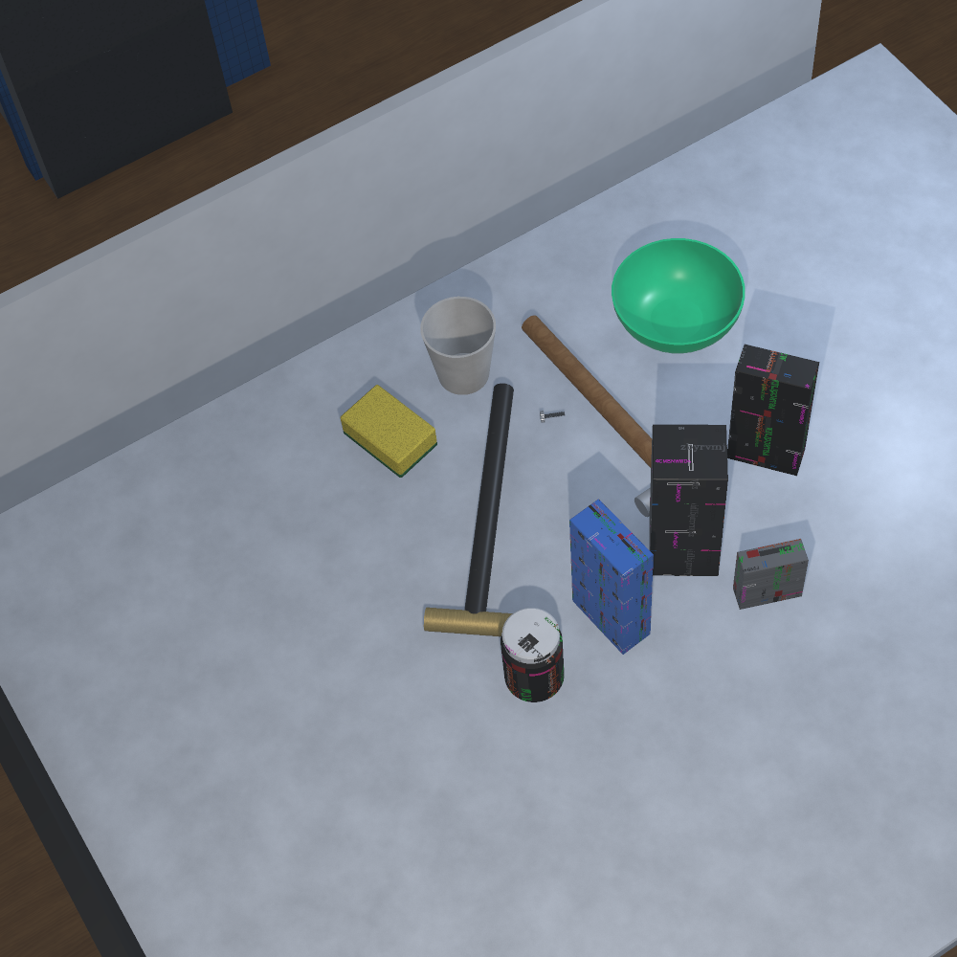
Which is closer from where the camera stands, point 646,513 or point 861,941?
point 861,941

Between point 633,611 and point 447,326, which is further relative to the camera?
point 447,326

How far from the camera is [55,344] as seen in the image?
2268 mm

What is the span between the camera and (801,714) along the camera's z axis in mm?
2020

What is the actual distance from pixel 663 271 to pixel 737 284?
101 millimetres

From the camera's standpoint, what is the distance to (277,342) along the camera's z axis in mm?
2511

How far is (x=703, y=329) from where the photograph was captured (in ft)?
7.508

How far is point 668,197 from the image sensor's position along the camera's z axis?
7.898 ft

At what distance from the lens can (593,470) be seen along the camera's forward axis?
86.56 inches

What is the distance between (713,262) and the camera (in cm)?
229.7

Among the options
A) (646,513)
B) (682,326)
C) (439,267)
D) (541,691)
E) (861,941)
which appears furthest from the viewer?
(439,267)

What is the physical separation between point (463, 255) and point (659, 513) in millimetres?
730

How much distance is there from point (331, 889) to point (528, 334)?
2.397 feet

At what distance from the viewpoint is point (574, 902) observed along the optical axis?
1.926 m

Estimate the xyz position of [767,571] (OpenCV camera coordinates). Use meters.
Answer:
(0.316, 0.102, 2.025)

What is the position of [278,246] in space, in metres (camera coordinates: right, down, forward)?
(-0.256, -0.296, 2.363)

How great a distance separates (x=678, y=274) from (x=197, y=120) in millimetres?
1447
